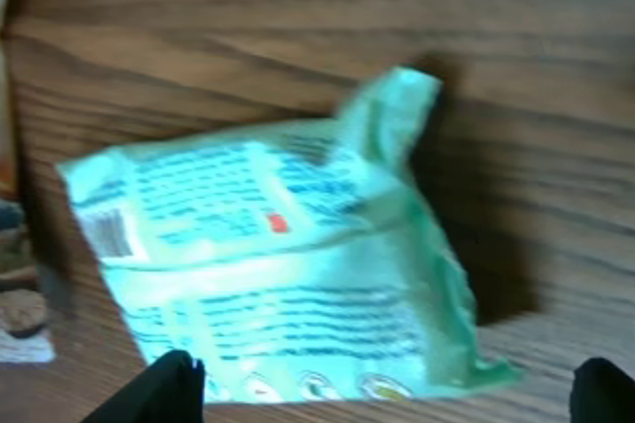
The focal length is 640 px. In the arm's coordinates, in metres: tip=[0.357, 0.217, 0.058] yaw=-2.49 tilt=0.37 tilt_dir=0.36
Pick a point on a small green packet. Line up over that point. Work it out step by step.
Small green packet: at (284, 272)
Going straight down, the gripper lands at: (503, 221)
Offset right in the picture ~ -0.045 m
Offset up in the picture ~ -0.010 m
Picture right, in the arm's axes = (cos(yaw), sin(yaw)) = (cos(-2.49), sin(-2.49)) = (-0.795, -0.606)
Picture up, in the arm's axes = (-sin(yaw), cos(yaw)) = (0.606, -0.795)
Move = offset right * picture right + offset up * picture up = -0.045 * (-0.795, -0.606) + (-0.010) * (0.606, -0.795) = (0.030, 0.035) m
New position = tip + move = (0.357, 0.217) + (0.030, 0.035) = (0.387, 0.252) m
Distance to move = sqrt(0.030**2 + 0.035**2) = 0.046 m
Lined up before the move (within 0.02 m)? 0.046 >= 0.02, so no
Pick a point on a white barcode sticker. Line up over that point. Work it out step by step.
White barcode sticker: at (109, 235)
Going straight down, the gripper lands at: (503, 221)
Offset right in the picture ~ -0.101 m
Offset up in the picture ~ -0.012 m
Picture right, in the arm's axes = (cos(yaw), sin(yaw)) = (cos(-2.49), sin(-2.49)) = (-0.795, -0.606)
Picture up, in the arm's axes = (-sin(yaw), cos(yaw)) = (0.606, -0.795)
Move = offset right * picture right + offset up * picture up = -0.101 * (-0.795, -0.606) + (-0.012) * (0.606, -0.795) = (0.073, 0.071) m
New position = tip + move = (0.357, 0.217) + (0.073, 0.071) = (0.430, 0.288) m
Distance to move = sqrt(0.073**2 + 0.071**2) = 0.102 m
Lined up before the move (within 0.02 m)? 0.102 >= 0.02, so no
